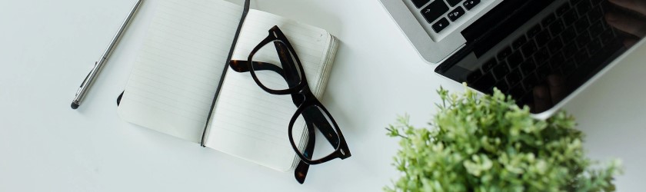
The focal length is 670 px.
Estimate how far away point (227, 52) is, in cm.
65.6
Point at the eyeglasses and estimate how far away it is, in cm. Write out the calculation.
Pixel: (299, 97)
Opposite edges: (261, 41), (328, 160)
Apparent span = √((328 − 261)² + (160 − 41)²) = 137 px
Physical span ≈ 13.0 cm
Depth = focal length × physical span ÷ apparent span = 670 × 13.0 ÷ 137 = 63.6 cm
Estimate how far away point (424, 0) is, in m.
0.616
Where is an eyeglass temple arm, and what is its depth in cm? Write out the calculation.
Pixel: (256, 66)
Opposite edges: (229, 64), (282, 70)
Apparent span = √((282 − 229)² + (70 − 64)²) = 53 px
Physical span ≈ 5.1 cm
Depth = focal length × physical span ÷ apparent span = 670 × 5.1 ÷ 53 = 64.5 cm
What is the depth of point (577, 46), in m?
0.586
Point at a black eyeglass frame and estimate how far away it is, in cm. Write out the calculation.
Pixel: (298, 91)
Opposite edges: (267, 37), (333, 158)
Apparent span = √((333 − 267)² + (158 − 37)²) = 138 px
Physical span ≈ 13.1 cm
Depth = focal length × physical span ÷ apparent span = 670 × 13.1 ÷ 138 = 63.6 cm
